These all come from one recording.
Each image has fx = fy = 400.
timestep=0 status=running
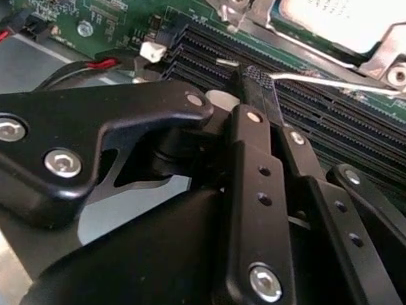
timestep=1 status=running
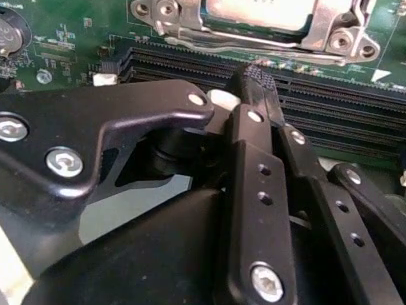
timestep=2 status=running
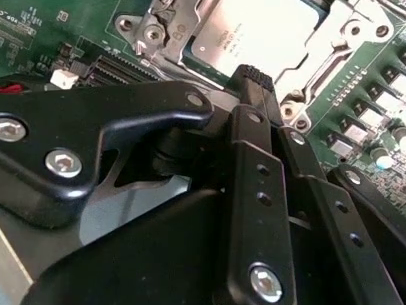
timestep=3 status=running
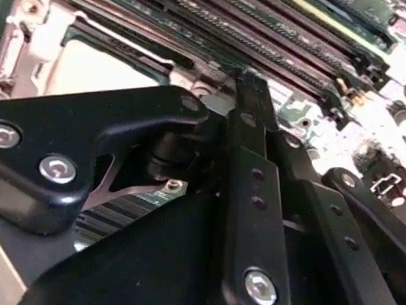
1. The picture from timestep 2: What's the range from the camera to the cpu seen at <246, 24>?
about 16cm
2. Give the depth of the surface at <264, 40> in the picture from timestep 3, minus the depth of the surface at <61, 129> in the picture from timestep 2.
6cm
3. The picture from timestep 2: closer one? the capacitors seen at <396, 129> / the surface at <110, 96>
the surface at <110, 96>
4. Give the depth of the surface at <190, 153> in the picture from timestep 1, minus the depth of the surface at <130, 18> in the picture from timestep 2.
-5cm
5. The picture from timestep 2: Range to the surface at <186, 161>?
about 11cm
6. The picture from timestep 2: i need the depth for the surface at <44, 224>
about 7cm
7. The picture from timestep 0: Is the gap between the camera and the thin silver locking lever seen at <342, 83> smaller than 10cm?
no
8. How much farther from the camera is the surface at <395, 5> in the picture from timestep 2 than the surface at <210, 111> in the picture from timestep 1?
4cm
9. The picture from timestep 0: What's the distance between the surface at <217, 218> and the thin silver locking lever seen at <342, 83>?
about 10cm
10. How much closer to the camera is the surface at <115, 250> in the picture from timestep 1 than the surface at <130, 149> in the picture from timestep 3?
4cm
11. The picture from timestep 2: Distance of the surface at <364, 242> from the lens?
about 9cm
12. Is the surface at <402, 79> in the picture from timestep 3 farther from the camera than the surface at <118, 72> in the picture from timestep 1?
no
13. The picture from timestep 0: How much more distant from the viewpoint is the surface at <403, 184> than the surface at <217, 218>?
about 10cm
